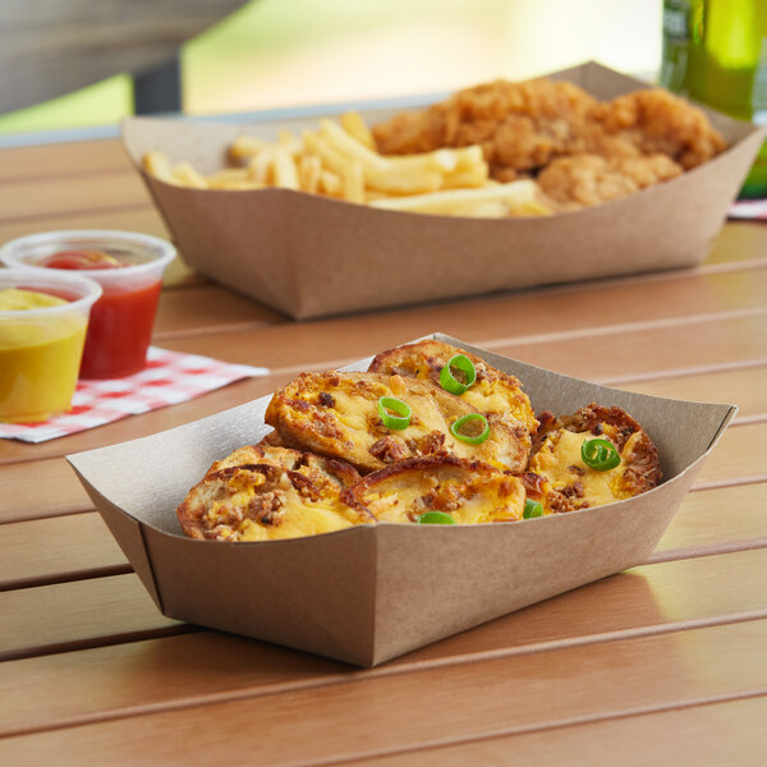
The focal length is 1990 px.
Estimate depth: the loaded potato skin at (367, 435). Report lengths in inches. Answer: 22.5 inches
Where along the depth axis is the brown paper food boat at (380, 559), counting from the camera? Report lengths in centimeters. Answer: 51.3 centimeters
